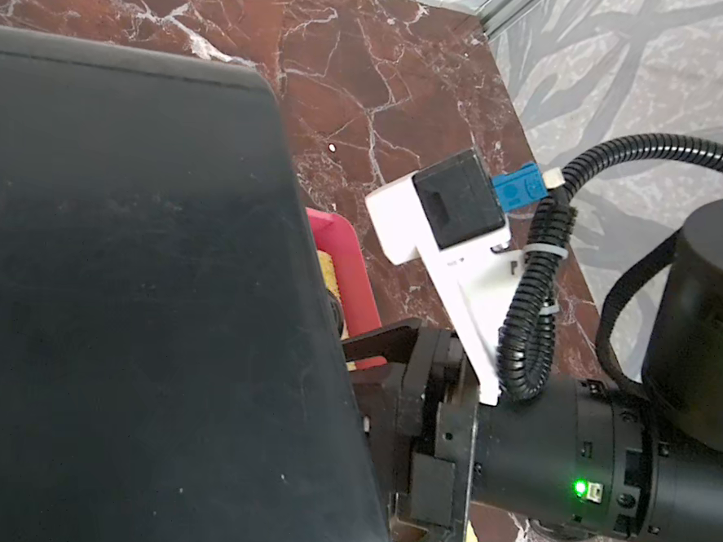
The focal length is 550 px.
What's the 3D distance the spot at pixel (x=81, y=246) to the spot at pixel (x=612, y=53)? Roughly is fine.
roughly 753 mm

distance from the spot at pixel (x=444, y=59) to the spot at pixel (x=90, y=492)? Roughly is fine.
roughly 646 mm

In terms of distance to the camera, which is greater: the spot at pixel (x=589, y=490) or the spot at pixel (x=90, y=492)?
the spot at pixel (x=589, y=490)

